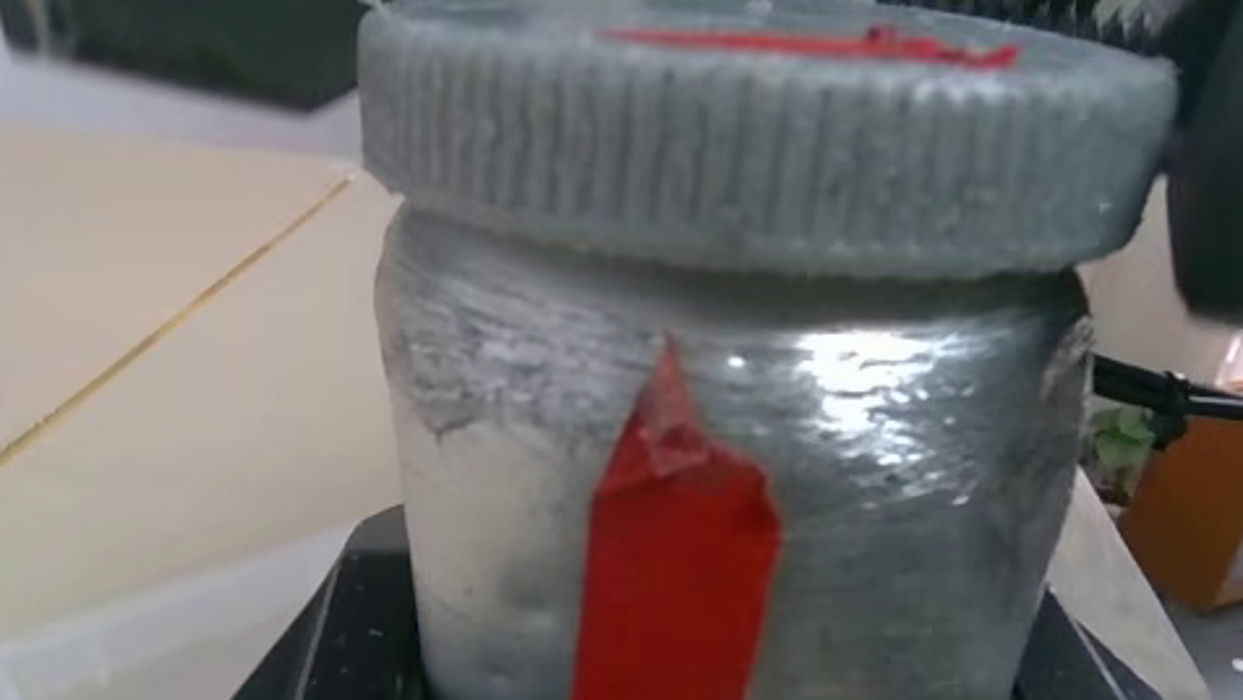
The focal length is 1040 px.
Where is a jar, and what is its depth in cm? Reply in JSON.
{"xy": [727, 615], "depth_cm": 5.5}
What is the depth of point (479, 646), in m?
0.06
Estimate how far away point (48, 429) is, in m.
0.34
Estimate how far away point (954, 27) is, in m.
0.07
